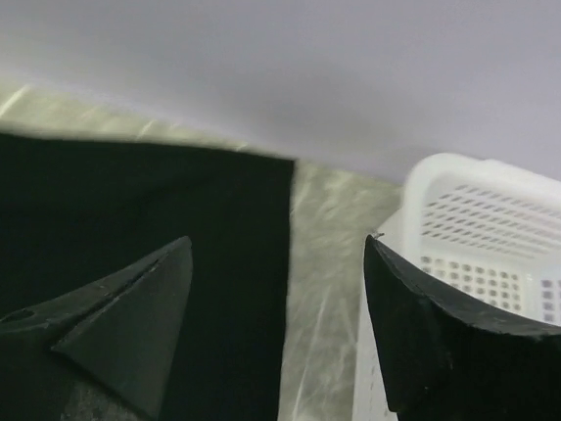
Which sits closer to the camera, pixel x=92, y=327 or pixel x=420, y=126, in this frame?
Options: pixel x=420, y=126 | pixel x=92, y=327
Answer: pixel x=92, y=327
Which sits closer to the camera, pixel x=32, y=147 or pixel x=291, y=213, in this frame?
Options: pixel x=291, y=213 | pixel x=32, y=147
Answer: pixel x=32, y=147
Which sits closer to the camera, pixel x=489, y=236 or pixel x=250, y=58, in this frame?
Options: pixel x=250, y=58 | pixel x=489, y=236
Answer: pixel x=250, y=58
the depth at pixel x=343, y=209?
Options: 0.15 m | 0.07 m | 0.32 m | 0.70 m
Answer: 0.32 m
Estimate the real-world distance between pixel x=250, y=58 and pixel x=92, y=327.
Options: 0.10 m | 0.16 m
Answer: 0.16 m
